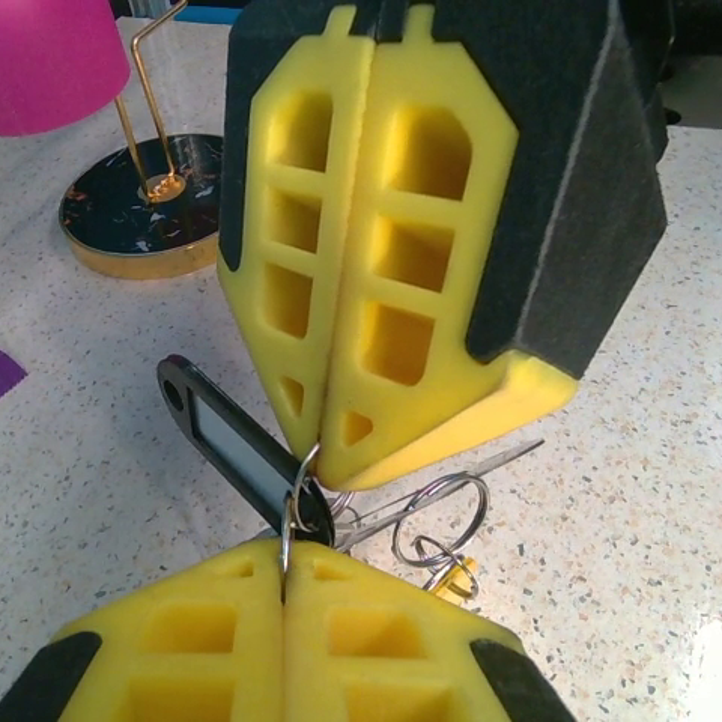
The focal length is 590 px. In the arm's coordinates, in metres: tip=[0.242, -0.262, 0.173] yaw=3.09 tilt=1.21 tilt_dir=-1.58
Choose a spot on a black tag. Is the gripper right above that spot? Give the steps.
Black tag: at (224, 429)
Where the gripper would land: below the image
Gap right in the image ≈ -0.010 m
Gap up in the image ≈ 0.026 m
Image right, in the arm's axes = (cos(yaw), sin(yaw)) = (cos(3.09), sin(3.09)) = (-0.999, 0.052)
Image up, in the arm's axes = (-sin(yaw), cos(yaw)) = (-0.052, -0.999)
Move = gap right × image right + gap up × image up = -0.010 × (-0.999, 0.052) + 0.026 × (-0.052, -0.999) = (0.009, -0.026) m
New position = tip + move = (0.242, -0.262) + (0.009, -0.026) = (0.251, -0.288) m
Distance to move = √(0.009² + (-0.026)²) = 0.028 m
Lined up (within 0.02 m)? 0.028 ≥ 0.02, so no
